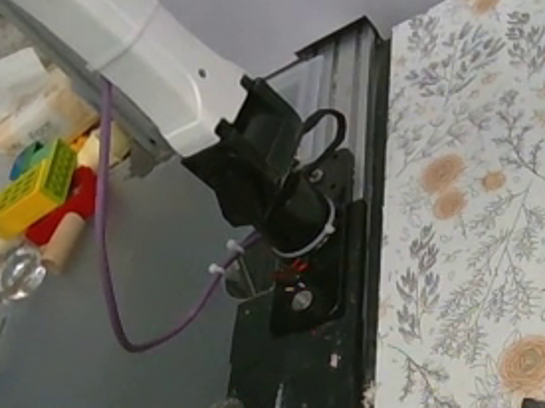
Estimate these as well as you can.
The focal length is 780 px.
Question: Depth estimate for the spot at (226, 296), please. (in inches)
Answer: Roughly 28.2 inches.

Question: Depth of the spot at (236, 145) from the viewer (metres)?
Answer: Somewhere near 0.580 metres.

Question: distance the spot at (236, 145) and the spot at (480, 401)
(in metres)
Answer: Roughly 0.251 metres in a straight line.

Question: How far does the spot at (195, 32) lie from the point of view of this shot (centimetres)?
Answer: Looks like 93.3 centimetres.

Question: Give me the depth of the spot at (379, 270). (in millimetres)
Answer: Somewhere near 611 millimetres.

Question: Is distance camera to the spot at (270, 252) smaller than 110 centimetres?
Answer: Yes

